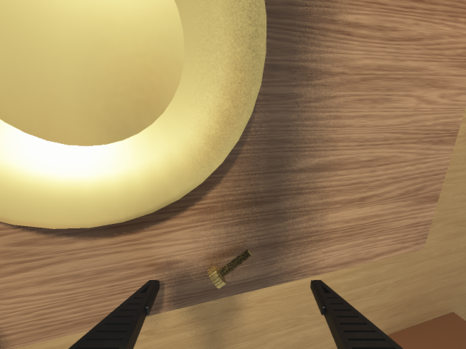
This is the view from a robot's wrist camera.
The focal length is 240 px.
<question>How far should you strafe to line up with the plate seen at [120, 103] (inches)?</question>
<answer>2.2 in to the left</answer>
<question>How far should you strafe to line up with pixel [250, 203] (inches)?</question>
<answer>0.4 in to the right</answer>
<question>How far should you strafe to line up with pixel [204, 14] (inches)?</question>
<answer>0.6 in to the left</answer>
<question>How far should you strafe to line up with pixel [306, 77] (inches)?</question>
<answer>1.7 in to the right</answer>
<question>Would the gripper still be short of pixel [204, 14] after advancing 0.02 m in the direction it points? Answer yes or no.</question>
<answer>no</answer>
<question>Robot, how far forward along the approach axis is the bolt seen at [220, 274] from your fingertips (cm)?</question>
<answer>1.3 cm</answer>
